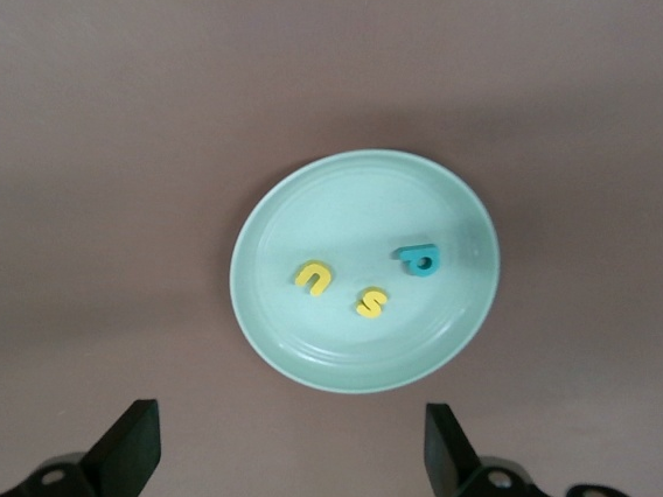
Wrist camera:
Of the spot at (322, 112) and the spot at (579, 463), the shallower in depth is the spot at (322, 112).
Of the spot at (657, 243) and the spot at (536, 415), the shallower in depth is the spot at (657, 243).
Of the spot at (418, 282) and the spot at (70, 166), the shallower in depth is the spot at (70, 166).
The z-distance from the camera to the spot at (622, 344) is 0.408 meters.
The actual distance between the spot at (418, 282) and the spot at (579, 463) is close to 0.289 meters.
